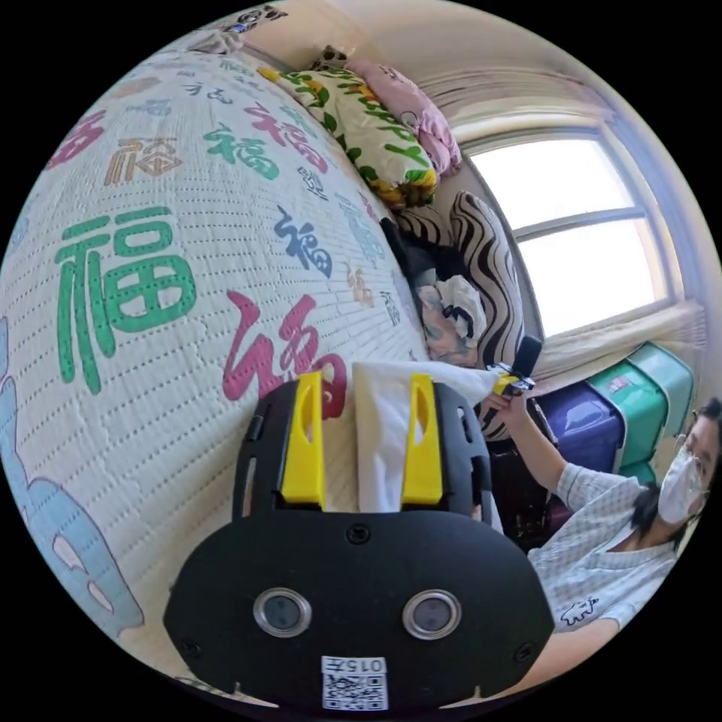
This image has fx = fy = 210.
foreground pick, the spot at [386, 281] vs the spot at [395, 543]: The spot at [395, 543]
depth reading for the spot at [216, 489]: 8 cm
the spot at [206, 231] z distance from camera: 9 cm
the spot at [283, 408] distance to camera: 9 cm
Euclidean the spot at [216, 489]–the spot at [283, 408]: 5 cm
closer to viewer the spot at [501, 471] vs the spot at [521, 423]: The spot at [521, 423]
